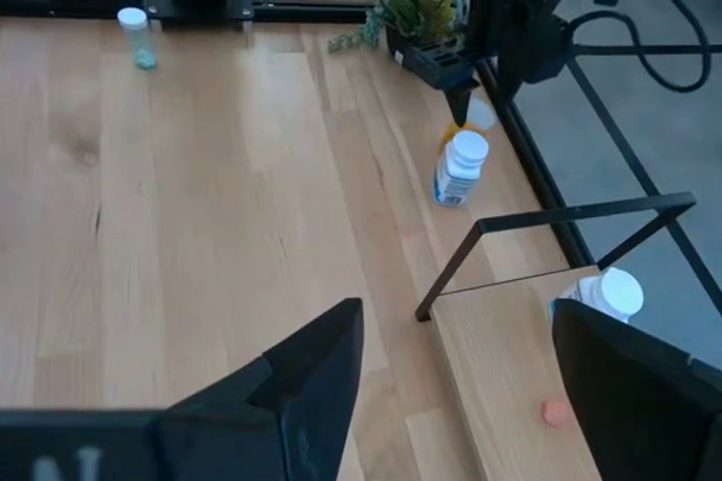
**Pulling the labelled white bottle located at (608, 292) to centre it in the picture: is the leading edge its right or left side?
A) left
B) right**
A

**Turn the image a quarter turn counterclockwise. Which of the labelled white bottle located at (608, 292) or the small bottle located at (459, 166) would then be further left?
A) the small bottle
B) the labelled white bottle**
A

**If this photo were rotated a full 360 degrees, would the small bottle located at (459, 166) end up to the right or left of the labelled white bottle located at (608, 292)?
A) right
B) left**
B

